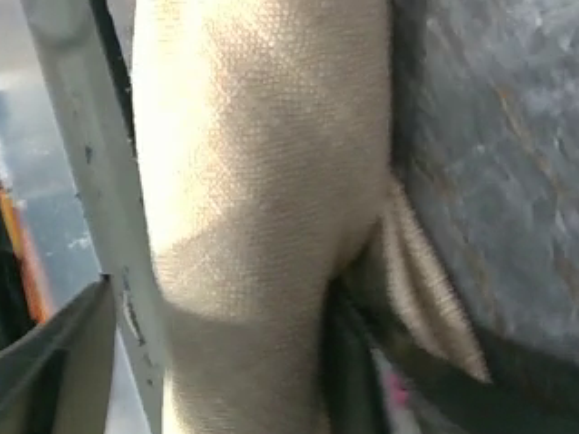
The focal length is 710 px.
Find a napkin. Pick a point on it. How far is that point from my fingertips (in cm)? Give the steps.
Where the fingertips would meet: at (217, 301), depth ≈ 14.9 cm
Napkin: at (267, 128), depth ≈ 11.1 cm
Ahead = object depth − fingertip depth = 11.1 − 14.9 = -3.8 cm
Right of the fingertips ≈ 0.8 cm
Down from the fingertips ≈ -3.2 cm
Distance = √(ahead² + right² + down²) = √((-3.8)² + 0.8² + (-3.2)²) = 5.0 cm
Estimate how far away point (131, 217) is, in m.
0.301
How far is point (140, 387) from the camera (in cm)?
36.8
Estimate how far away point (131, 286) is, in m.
0.330
